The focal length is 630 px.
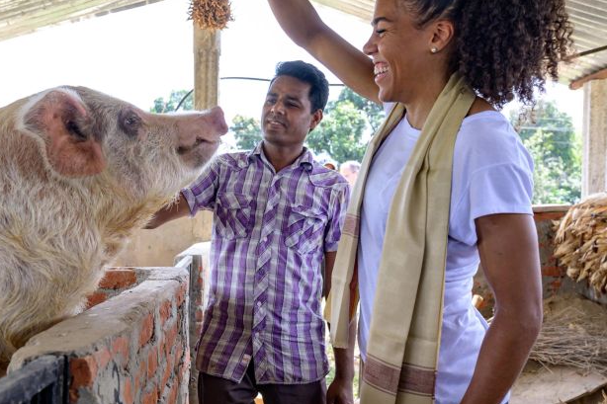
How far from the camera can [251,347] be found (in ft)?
9.26

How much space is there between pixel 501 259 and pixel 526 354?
24 cm

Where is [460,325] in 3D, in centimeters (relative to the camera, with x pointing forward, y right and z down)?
(182, 44, 35)

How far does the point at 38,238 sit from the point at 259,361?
136cm

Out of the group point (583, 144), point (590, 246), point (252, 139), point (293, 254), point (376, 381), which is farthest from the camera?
point (252, 139)

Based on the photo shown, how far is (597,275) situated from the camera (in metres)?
5.70

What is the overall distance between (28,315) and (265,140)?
1664 mm

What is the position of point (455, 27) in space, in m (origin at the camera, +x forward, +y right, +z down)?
(1.82, 0.43, -0.49)

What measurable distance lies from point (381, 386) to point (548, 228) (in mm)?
5300

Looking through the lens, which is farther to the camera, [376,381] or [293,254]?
[293,254]

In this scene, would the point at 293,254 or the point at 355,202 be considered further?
the point at 293,254

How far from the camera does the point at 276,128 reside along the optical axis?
3.06m

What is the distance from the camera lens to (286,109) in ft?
10.2

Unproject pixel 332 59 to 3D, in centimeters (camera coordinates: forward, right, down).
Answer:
(249, 11, -56)

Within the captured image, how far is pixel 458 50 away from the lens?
184 cm

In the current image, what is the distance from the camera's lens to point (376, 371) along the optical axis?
177 centimetres

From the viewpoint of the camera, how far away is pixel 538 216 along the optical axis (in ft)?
21.5

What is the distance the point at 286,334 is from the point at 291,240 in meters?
0.43

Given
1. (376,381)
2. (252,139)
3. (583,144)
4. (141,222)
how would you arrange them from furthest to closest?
(252,139)
(583,144)
(141,222)
(376,381)

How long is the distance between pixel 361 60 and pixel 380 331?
114 centimetres

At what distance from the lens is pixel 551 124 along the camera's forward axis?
30.7 meters

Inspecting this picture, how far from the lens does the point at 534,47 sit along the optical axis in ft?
6.02

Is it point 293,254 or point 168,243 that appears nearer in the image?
point 293,254
